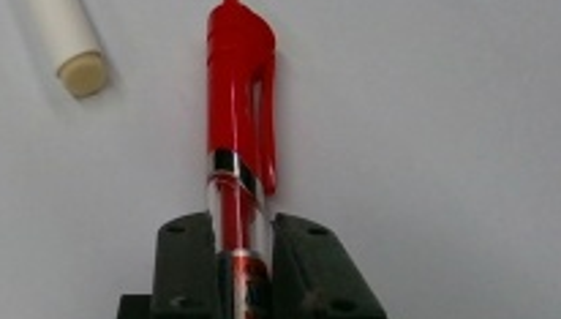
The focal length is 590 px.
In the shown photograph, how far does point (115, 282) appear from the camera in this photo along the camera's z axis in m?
0.11

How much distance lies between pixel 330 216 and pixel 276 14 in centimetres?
6.0

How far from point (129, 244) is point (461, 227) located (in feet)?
0.22

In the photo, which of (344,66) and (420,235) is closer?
(420,235)

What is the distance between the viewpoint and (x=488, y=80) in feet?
0.49

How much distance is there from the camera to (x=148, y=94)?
0.467 feet

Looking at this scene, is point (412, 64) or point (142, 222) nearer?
point (142, 222)

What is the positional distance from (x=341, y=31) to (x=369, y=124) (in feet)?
0.10

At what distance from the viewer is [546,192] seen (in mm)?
132

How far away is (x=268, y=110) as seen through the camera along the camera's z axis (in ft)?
0.42

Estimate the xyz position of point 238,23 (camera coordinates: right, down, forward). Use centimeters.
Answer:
(-1.0, -2.9, 13.1)

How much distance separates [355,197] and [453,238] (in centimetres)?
2.1

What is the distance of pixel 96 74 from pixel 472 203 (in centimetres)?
8.8

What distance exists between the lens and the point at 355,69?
150 millimetres

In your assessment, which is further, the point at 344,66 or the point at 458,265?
the point at 344,66

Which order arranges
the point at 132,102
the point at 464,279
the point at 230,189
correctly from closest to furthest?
the point at 230,189
the point at 464,279
the point at 132,102

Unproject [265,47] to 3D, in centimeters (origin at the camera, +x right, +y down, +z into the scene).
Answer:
(-0.4, -2.5, 13.6)

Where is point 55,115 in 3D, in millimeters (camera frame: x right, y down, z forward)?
(-54, -11, 137)

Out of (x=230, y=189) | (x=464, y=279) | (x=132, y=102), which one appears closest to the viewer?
(x=230, y=189)

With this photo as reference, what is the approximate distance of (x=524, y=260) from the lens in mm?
123

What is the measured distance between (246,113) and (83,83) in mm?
48

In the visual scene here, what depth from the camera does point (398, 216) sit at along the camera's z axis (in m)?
0.13

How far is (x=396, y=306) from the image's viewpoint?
116mm
